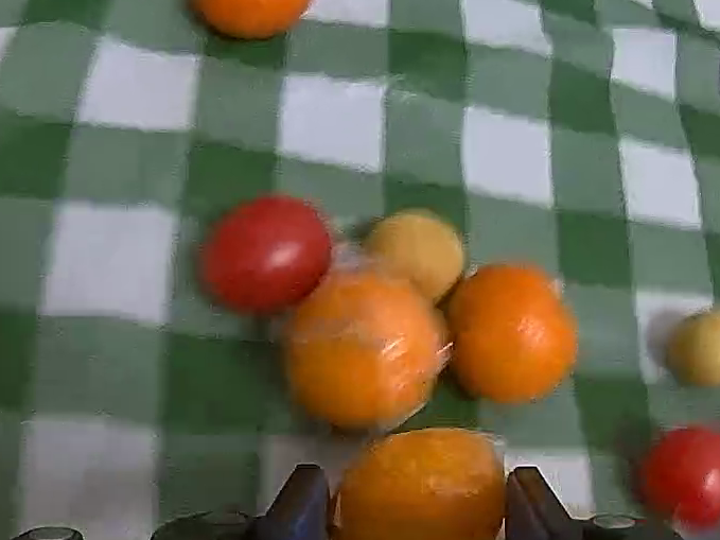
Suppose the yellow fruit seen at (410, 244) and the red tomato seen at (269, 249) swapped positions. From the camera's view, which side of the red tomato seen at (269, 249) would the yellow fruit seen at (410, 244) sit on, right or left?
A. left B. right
A
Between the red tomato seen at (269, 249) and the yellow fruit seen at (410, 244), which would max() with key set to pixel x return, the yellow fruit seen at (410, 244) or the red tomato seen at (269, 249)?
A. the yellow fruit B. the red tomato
A
